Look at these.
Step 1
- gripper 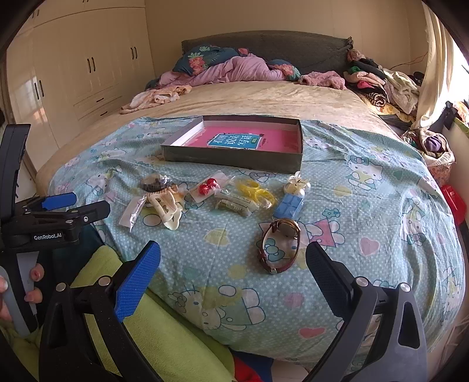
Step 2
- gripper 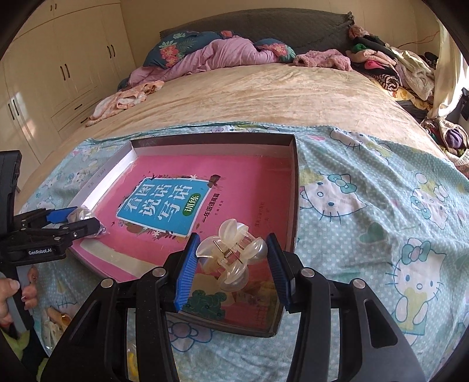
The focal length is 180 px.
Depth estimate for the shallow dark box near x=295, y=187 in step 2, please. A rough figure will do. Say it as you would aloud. Sixteen centimetres
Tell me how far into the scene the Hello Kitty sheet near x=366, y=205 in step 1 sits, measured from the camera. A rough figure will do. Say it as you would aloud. Twenty-four centimetres
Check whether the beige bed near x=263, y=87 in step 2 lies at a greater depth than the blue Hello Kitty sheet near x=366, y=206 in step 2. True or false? True
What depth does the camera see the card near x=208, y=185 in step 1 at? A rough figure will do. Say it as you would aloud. Thirty centimetres
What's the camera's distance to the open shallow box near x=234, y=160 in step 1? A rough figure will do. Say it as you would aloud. Thirty-four centimetres
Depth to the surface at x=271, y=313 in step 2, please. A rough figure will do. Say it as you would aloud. Eleven centimetres
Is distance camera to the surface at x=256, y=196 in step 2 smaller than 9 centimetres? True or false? False
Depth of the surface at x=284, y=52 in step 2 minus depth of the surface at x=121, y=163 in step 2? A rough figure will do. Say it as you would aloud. Sixty-nine centimetres
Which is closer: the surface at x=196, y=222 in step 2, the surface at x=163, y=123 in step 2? The surface at x=196, y=222 in step 2
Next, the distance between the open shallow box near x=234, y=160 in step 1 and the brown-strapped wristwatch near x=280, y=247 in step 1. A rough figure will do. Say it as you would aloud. Nineteen centimetres
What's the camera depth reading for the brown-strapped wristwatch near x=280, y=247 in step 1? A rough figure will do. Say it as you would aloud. Twenty-three centimetres
